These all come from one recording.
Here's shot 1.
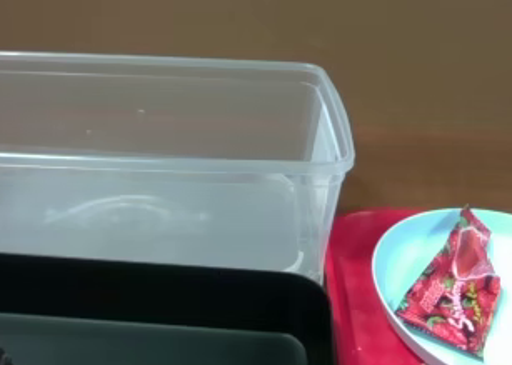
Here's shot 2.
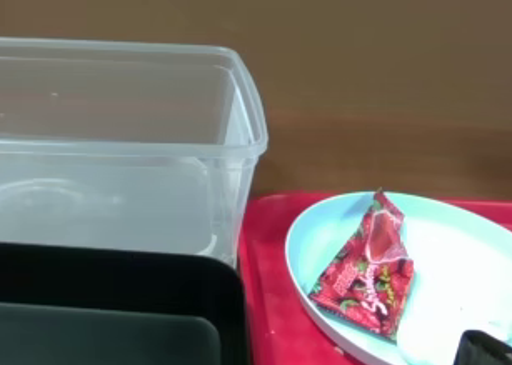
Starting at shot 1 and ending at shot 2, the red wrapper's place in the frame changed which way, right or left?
Left.
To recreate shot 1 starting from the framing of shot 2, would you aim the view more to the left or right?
Left.
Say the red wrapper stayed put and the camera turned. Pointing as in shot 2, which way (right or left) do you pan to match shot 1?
Left.
